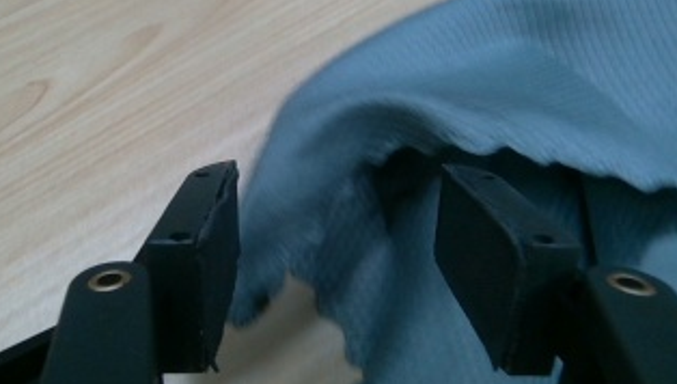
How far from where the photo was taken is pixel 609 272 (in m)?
0.072

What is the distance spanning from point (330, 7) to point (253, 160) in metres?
0.082

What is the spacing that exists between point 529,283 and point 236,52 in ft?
0.481

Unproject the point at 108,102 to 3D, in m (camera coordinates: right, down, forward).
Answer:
(-0.087, -0.034, 0.168)

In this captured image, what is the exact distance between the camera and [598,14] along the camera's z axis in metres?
0.161

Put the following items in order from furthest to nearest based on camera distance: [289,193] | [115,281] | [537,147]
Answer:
[289,193], [537,147], [115,281]

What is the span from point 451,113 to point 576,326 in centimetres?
4.5

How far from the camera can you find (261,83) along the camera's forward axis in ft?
0.573

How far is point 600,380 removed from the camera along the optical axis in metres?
0.065

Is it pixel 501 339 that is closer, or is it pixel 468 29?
pixel 501 339

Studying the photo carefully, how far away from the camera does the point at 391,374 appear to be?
102 mm

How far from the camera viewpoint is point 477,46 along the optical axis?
143mm

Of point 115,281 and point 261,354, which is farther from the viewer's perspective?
point 261,354

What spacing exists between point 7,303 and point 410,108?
0.128 meters

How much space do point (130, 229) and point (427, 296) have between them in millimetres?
94

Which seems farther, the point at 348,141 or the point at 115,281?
the point at 348,141

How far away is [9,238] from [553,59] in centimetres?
18.4

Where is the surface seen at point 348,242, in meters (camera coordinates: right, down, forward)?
(0.002, 0.013, 0.121)

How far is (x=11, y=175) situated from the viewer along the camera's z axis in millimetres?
151

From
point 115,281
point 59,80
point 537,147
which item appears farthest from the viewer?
point 59,80

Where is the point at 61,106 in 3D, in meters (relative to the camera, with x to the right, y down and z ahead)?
(-0.105, -0.032, 0.166)

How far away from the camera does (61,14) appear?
0.626ft

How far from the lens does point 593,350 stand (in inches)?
2.58
